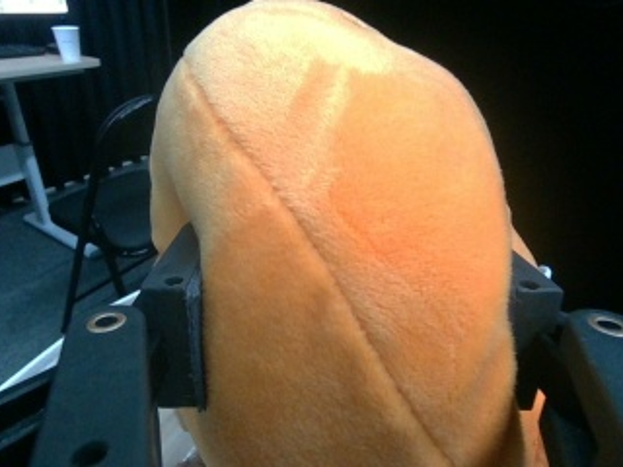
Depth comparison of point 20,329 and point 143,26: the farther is point 143,26.
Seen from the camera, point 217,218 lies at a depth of 7.3 cm.
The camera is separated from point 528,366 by 8.0 cm.
